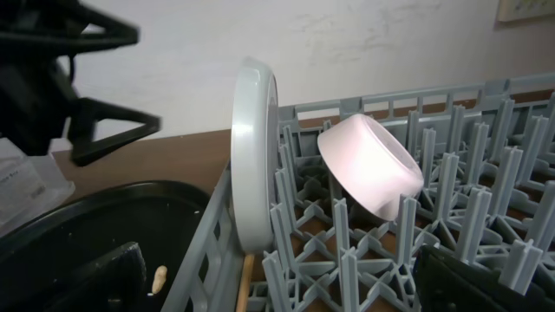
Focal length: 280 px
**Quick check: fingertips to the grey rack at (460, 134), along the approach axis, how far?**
Around 11.2 in forward.

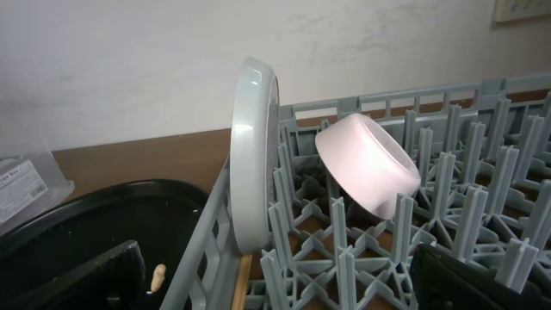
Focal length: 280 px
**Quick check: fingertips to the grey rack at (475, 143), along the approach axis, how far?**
Around 8.6 in forward.

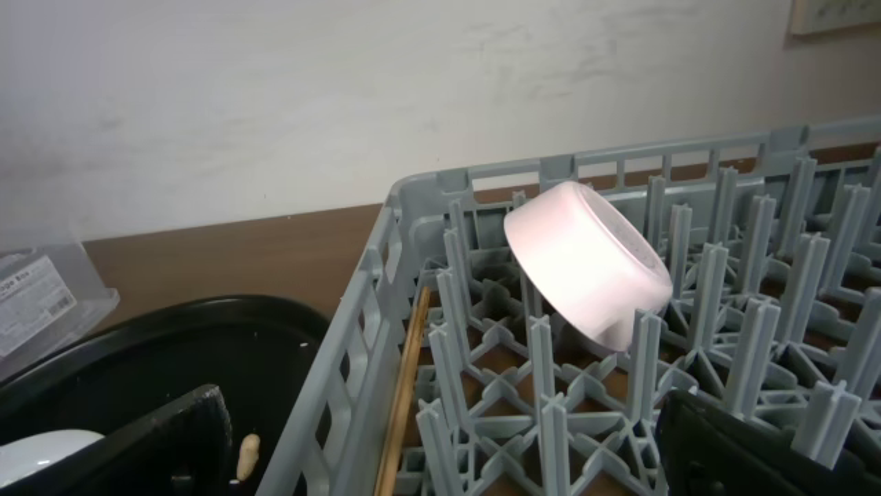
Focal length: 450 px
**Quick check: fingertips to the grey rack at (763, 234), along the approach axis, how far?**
Around 8.7 in forward.

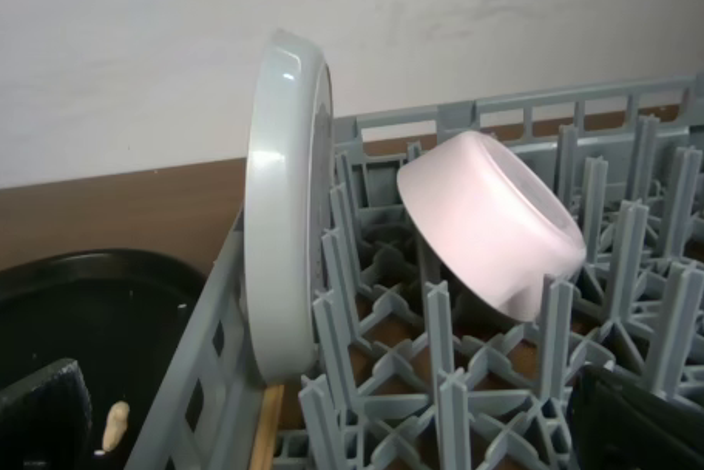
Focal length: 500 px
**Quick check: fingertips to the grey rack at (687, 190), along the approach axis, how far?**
Around 8.6 in forward.

